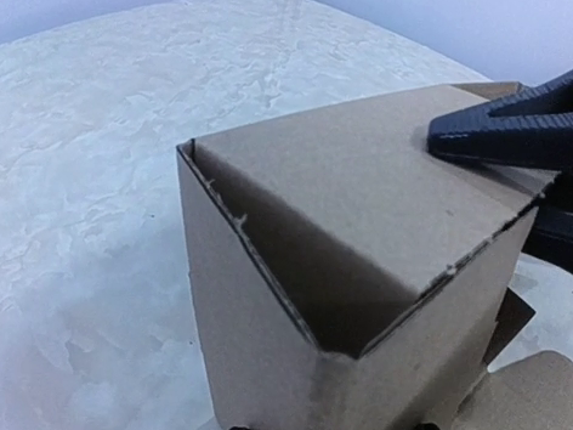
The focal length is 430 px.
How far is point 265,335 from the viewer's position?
7.1 cm

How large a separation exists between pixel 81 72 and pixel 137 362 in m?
0.262

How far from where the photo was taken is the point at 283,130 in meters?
0.100

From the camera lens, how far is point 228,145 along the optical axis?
0.090 metres

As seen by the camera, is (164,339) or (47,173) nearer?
(164,339)

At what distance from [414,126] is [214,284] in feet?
0.220

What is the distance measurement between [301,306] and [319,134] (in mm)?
51

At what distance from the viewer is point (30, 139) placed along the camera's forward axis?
9.48 inches

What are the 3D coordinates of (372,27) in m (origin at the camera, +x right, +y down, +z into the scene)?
(0.113, -0.258, 0.543)

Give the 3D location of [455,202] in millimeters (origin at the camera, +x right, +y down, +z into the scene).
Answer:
(33, -3, 80)

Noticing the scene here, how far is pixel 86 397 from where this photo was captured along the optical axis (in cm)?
13.7

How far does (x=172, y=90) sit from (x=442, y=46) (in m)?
0.433

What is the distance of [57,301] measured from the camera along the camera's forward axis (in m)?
0.164

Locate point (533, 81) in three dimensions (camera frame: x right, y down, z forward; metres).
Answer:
(0.336, -0.188, 0.503)

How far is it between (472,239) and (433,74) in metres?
0.427

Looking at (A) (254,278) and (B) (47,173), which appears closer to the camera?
(A) (254,278)

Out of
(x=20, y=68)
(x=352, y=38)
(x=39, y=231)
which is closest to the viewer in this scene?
(x=39, y=231)

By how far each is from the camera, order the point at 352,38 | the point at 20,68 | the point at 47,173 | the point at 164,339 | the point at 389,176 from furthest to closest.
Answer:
the point at 352,38, the point at 20,68, the point at 47,173, the point at 164,339, the point at 389,176

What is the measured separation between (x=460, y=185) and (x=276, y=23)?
0.448 meters

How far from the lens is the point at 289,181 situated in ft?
0.265

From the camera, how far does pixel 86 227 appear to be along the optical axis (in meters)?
0.197

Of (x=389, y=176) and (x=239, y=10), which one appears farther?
(x=239, y=10)

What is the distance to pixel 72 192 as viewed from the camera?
21.3 centimetres
